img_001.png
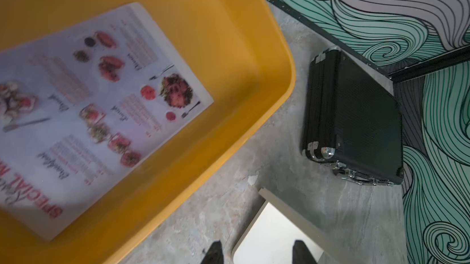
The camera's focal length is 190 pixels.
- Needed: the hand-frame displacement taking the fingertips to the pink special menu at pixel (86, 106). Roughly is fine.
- 7 inches left, 1 inch up and 5 inches forward
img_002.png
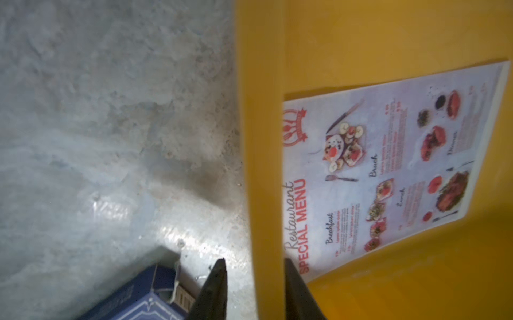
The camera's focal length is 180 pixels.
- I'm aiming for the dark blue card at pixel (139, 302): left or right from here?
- left
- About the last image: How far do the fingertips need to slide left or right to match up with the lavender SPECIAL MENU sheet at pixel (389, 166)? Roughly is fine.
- 4 inches right
